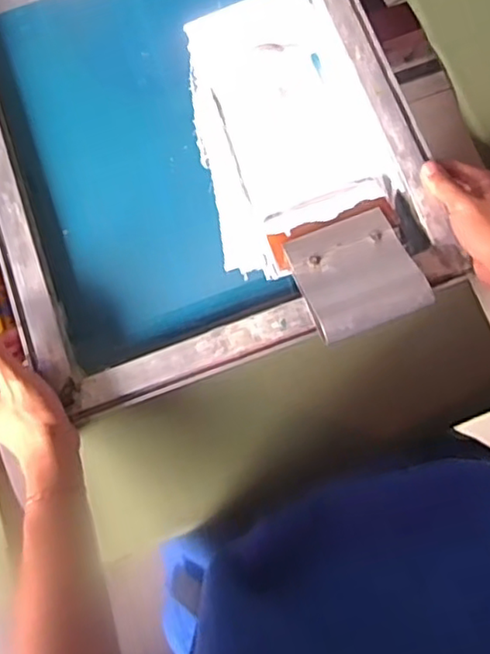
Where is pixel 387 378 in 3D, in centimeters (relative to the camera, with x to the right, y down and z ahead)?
(12.6, 3.8, 61.0)

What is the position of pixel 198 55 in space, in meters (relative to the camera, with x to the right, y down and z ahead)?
(-0.048, -0.276, 0.580)

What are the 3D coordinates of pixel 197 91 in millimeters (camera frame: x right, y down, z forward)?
(-49, -237, 584)

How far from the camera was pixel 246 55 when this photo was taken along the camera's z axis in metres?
0.58

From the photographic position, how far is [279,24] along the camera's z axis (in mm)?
583

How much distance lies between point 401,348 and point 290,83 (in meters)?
0.28

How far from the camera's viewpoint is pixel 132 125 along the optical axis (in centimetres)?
58.7

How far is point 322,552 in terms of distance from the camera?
0.44 metres

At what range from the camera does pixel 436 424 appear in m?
0.77

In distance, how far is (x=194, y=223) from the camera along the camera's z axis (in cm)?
59.4

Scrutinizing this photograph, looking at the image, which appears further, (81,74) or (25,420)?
(81,74)

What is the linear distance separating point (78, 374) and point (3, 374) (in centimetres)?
7.5

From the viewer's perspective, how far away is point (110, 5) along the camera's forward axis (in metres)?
0.58

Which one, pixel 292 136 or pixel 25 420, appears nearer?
pixel 25 420

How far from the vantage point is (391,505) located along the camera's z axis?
44.7 cm

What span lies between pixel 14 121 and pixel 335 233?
0.34 metres

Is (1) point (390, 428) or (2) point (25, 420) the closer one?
(2) point (25, 420)

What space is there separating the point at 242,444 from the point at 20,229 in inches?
11.37

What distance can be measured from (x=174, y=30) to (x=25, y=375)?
36.2 centimetres

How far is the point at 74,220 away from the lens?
582 mm

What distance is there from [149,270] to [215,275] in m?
0.06
